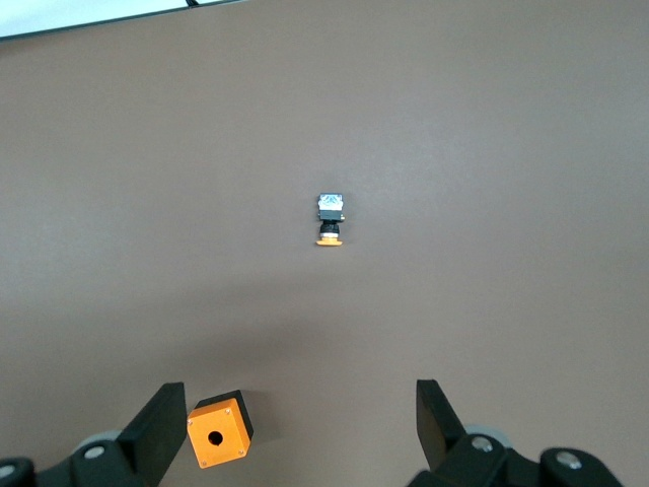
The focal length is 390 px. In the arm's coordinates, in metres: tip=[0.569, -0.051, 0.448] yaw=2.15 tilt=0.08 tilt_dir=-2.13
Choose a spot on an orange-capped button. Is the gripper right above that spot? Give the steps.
Orange-capped button: pixel (330, 219)
Where the gripper would land: (327, 271)
Gap right in the picture ≈ 0.005 m
Gap up in the picture ≈ 0.079 m
Picture right, in the arm's axes = (cos(yaw), sin(yaw)) = (cos(2.15), sin(2.15)) = (-0.547, 0.837)
Picture up, in the arm's axes = (-sin(yaw), cos(yaw)) = (-0.837, -0.547)
Move = gap right × picture right + gap up × picture up = 0.005 × (-0.547, 0.837) + 0.079 × (-0.837, -0.547) = (-0.069, -0.039) m
Goal = tip + move = (0.569, -0.051) + (-0.069, -0.039) = (0.500, -0.090) m
Length of the move = √((-0.069)² + (-0.039)²) = 0.079 m
Lined up (within 0.02 m)? 0.079 ≥ 0.02, so no
